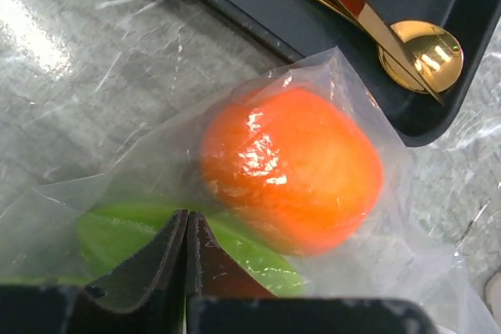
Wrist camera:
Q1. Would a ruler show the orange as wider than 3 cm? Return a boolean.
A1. true

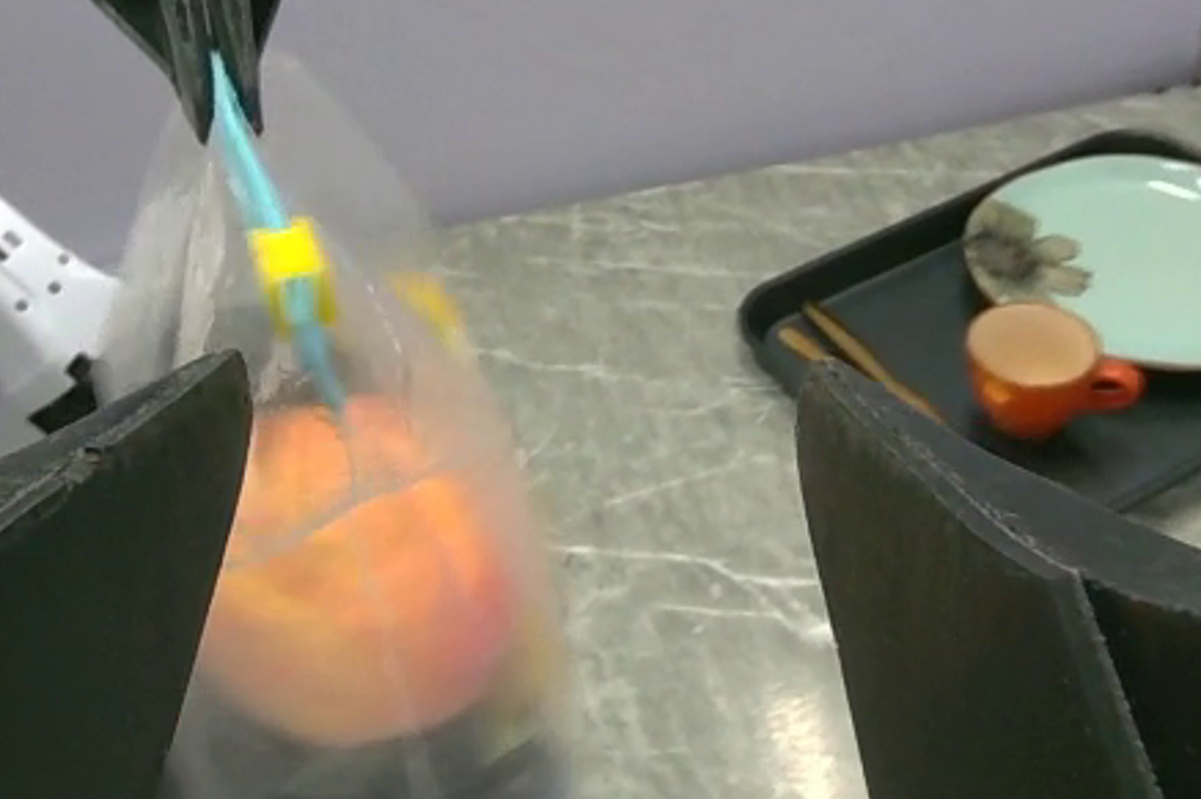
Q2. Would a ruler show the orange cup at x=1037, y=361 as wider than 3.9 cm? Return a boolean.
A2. true

